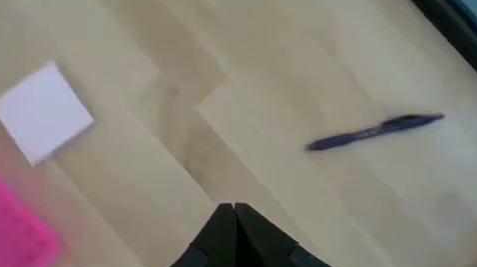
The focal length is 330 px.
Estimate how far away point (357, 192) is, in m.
0.33
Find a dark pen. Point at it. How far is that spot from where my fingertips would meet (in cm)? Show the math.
Where the fingertips would meet: pixel (228, 226), depth ≈ 10.9 cm
Dark pen: pixel (405, 122), depth ≈ 32.6 cm
Forward = object depth - fingertip depth = 32.6 - 10.9 = 21.7 cm
Right of the fingertips ≈ 20.1 cm
Down from the fingertips ≈ -6.8 cm
Distance = √(forward² + right² + down²) = √(21.7² + 20.1² + (-6.8)²) = 30.4 cm
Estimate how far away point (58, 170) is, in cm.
32.0
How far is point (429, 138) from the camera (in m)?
0.33
